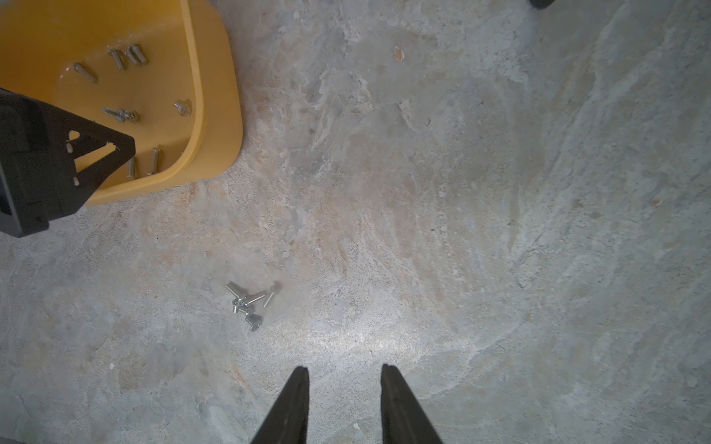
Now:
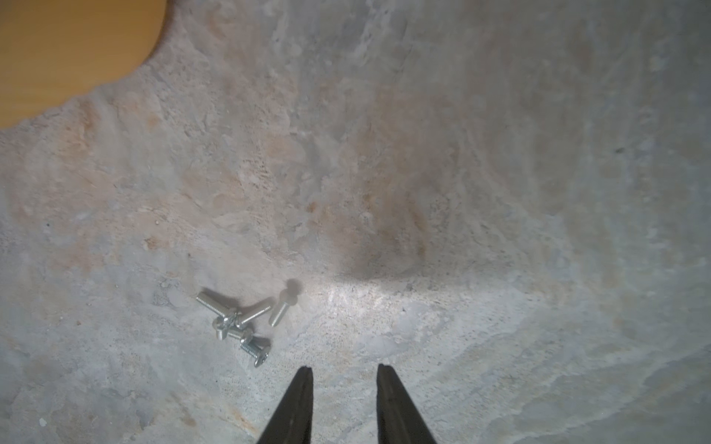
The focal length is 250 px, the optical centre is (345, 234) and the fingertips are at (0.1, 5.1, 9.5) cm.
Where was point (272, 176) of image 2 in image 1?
[274, 225]
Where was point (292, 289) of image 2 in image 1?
[277, 286]
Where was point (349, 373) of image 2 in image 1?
[305, 344]
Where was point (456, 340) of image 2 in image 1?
[364, 326]
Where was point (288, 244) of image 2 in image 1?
[278, 261]
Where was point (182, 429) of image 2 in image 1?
[199, 378]
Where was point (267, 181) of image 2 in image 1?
[272, 227]
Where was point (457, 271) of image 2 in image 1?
[363, 284]
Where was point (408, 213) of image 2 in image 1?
[338, 250]
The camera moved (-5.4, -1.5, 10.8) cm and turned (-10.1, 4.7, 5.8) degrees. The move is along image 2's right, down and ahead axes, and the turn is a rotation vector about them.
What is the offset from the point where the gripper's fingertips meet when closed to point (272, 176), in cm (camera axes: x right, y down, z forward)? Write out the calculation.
Same point in image 1: (274, 225)
Lens distortion: small
Without the rotation = (274, 225) rotated by (10.1, -4.7, -5.8) degrees = (247, 188)
Parallax in x = 247 − 272 = -25 px
Pixels from centre = 247 − 345 = -98 px
Depth = (focal length × move right − pixels from centre × move ahead) ÷ parallax = (250 × (-5.4) − (-98) × 10.8) ÷ (-25) = (-1350 − (-1058.4)) ÷ (-25) = -291.6 ÷ (-25) = 11.7 cm
Right of the camera ≈ -3.4 cm
Down from the camera ≈ -2.5 cm
From the fingertips = (right, down, depth) − fingertips = (-3.4, -2.5, 11.7) − (0.1, 5.1, 9.5) = (-3.5, -7.6, 2.2) cm
Between the fingers? no
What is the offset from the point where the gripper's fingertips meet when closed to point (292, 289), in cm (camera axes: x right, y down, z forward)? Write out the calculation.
Same point in image 1: (277, 286)
Lens distortion: small, but non-square pixels can throw off triangulation
Depth ≈ 13.5 cm
Right of the camera ≈ -2.9 cm
Down from the camera ≈ 2.8 cm
From the fingertips = (right, down, depth) − fingertips = (-2.9, 2.8, 13.5) − (0.1, 5.1, 9.5) = (-3.0, -2.3, 4.0) cm
Between the fingers? no
